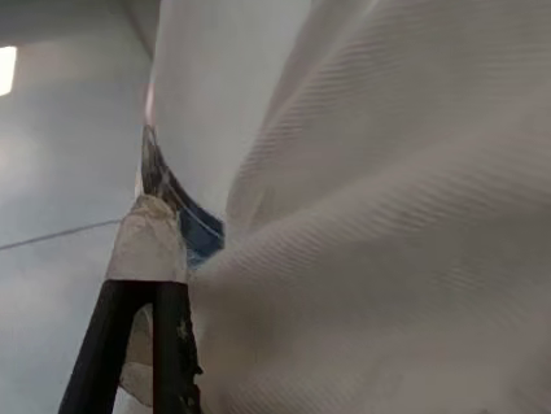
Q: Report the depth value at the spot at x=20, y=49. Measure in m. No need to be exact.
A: about 1.46 metres
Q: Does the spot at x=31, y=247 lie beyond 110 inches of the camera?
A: no
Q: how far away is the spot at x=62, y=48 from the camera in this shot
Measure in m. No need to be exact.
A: about 1.48 metres
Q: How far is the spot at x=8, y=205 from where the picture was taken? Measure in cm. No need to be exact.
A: about 118 centimetres
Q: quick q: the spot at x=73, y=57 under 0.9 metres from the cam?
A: no
